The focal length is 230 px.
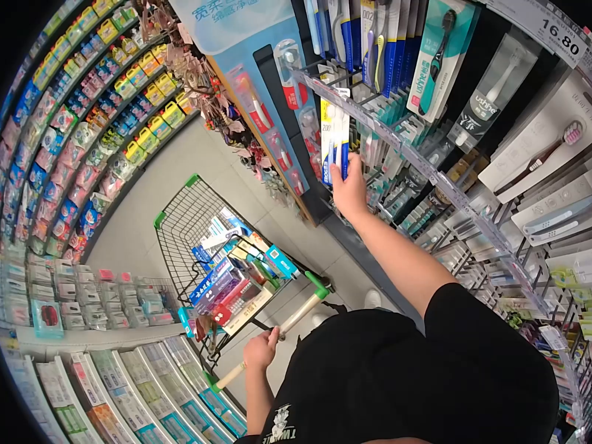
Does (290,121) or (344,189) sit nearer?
(344,189)

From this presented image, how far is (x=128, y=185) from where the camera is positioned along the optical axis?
2.44 metres

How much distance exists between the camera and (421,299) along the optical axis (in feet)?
1.12

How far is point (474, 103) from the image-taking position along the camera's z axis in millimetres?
179

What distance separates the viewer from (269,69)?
0.42m

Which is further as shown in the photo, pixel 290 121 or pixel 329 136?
pixel 290 121

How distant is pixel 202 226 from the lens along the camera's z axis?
1.29 metres

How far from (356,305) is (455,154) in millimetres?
1300

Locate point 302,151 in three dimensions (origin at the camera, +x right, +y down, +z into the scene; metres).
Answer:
(0.018, -0.249, 0.785)

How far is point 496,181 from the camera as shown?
0.728 feet

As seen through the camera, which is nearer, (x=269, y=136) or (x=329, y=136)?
(x=329, y=136)

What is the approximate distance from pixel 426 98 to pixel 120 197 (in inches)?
138.94

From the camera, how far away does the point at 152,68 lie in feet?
5.23

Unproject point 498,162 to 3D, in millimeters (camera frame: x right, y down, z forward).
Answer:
(256, -82, 198)

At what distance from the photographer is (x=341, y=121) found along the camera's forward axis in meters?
0.42

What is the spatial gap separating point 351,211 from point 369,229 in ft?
0.17

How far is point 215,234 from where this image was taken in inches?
47.15

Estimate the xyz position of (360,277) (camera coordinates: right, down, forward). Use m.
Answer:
(0.439, 0.383, 1.479)

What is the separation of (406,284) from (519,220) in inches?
9.39

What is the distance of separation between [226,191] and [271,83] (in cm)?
168.0

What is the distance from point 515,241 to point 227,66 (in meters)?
0.66
